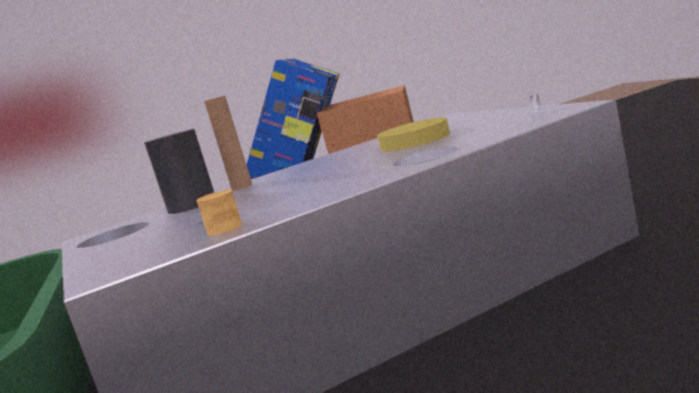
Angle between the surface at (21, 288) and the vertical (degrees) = 0
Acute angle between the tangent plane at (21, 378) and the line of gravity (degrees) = 0
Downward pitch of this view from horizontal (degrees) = 11
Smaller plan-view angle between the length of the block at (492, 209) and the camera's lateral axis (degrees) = 26
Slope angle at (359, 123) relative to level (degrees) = 90
